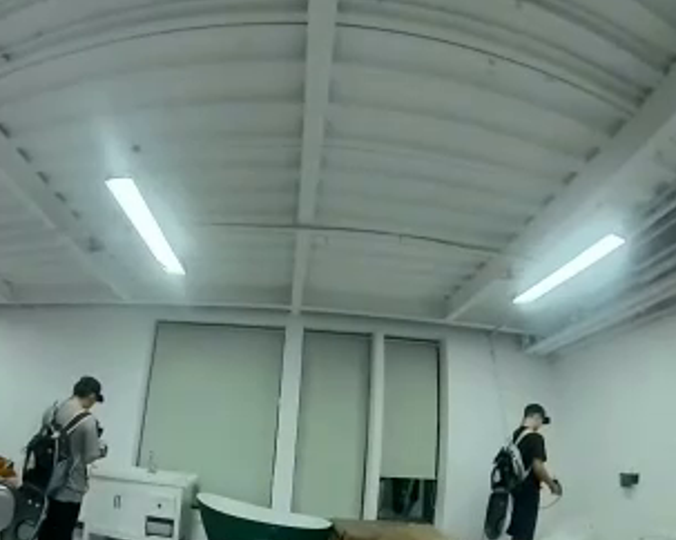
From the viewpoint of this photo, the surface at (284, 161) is 7.2 feet away.
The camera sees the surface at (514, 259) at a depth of 9.0 feet.
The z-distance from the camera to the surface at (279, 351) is 12.2 feet.
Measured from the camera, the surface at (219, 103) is 5.8 feet away.
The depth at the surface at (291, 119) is 6.3 feet.
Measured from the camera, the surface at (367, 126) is 6.5 feet away.
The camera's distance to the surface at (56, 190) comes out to 6.8 feet.
